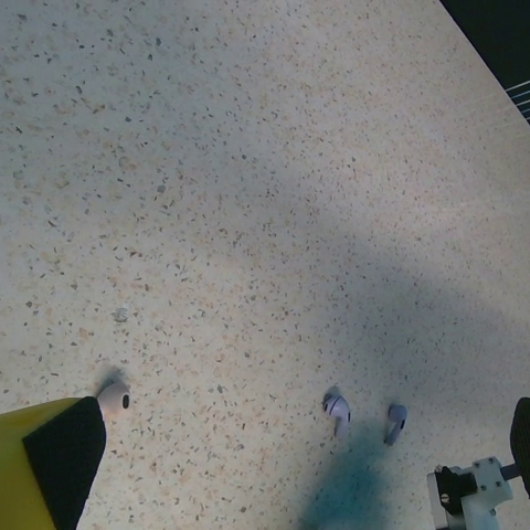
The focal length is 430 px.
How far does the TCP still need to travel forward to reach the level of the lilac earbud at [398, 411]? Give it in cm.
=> approx. 19.2 cm
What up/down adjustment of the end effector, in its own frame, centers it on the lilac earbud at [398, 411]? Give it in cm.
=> 19.4 cm down
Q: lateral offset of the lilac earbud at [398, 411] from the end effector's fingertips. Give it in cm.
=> 7.4 cm to the right
